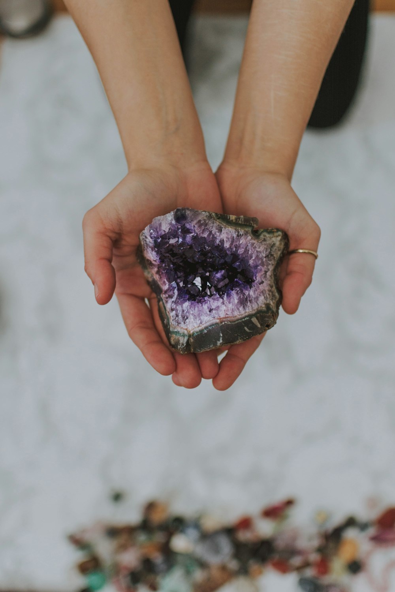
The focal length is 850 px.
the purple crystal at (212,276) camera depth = 59.0 centimetres.
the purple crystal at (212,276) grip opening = 10.4 centimetres.
